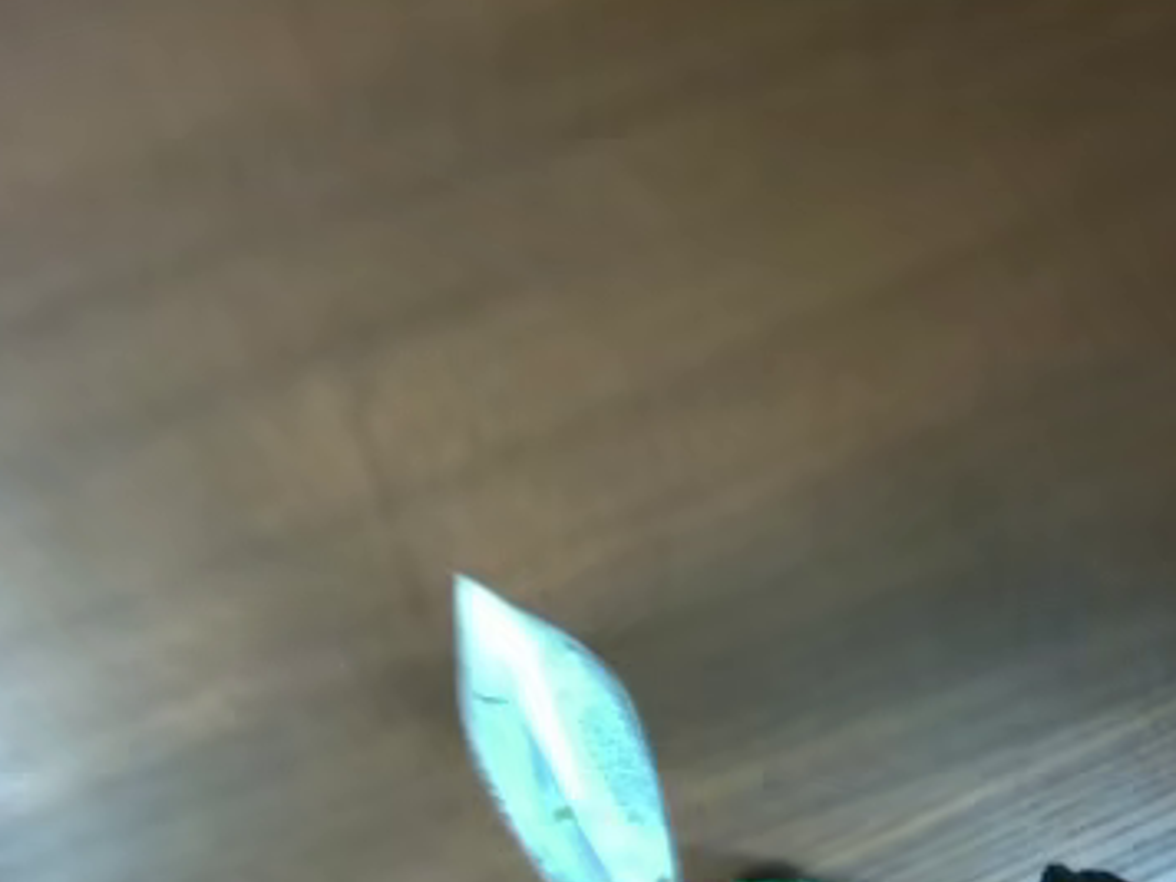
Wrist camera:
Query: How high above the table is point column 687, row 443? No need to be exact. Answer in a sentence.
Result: It's 0 in up.
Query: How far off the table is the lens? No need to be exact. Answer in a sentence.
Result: The camera is at 14 in.
